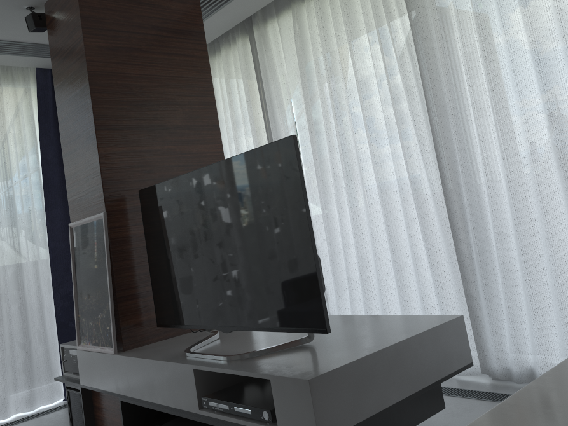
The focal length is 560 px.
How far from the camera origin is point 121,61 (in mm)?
3049

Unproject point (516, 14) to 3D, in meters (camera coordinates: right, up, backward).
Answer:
(1.15, 0.98, -2.70)

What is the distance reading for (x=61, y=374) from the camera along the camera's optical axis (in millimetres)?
4323

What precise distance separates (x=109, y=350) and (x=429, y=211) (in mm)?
1870

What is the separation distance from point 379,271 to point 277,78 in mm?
1586

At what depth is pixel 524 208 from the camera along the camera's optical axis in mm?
2754

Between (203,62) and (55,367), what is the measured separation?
8.40 feet

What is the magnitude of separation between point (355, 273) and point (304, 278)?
1.74 metres

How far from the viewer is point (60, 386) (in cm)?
431

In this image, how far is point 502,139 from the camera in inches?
108

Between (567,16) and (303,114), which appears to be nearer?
(567,16)

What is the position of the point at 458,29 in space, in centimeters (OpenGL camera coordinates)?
(92, 96, -288)

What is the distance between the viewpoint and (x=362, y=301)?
12.2ft

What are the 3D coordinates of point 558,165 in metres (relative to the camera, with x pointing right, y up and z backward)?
(1.27, 0.22, -2.60)

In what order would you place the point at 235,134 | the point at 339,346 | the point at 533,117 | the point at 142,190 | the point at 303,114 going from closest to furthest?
1. the point at 339,346
2. the point at 533,117
3. the point at 142,190
4. the point at 303,114
5. the point at 235,134

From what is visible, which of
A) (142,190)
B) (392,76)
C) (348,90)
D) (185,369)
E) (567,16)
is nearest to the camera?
(185,369)

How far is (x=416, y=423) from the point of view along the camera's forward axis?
2.32 metres

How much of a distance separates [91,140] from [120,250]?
604 mm

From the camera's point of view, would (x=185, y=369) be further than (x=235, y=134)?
No

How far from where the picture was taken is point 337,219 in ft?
12.4

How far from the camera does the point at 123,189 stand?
297cm

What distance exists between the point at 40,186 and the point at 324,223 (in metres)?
2.22

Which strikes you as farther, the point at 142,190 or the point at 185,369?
the point at 142,190
